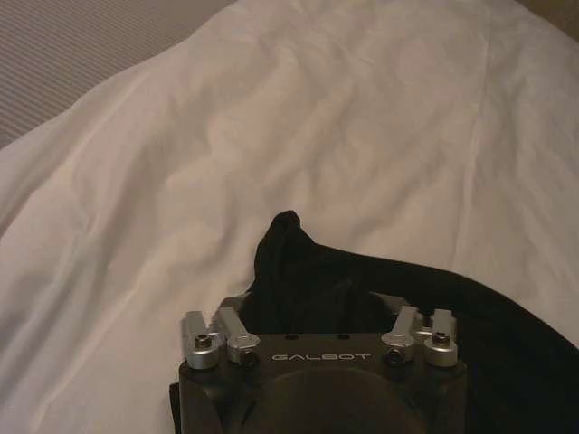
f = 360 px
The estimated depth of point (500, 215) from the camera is 41.9 cm.
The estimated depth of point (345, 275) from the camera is 29.2 cm.
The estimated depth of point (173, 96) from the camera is 35.6 cm.
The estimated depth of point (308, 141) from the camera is 38.3 cm.
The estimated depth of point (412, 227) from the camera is 36.3 cm.
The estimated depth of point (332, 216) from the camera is 34.3 cm.
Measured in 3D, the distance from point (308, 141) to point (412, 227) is 14.0 cm.
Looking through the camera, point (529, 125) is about 58.9 cm away.
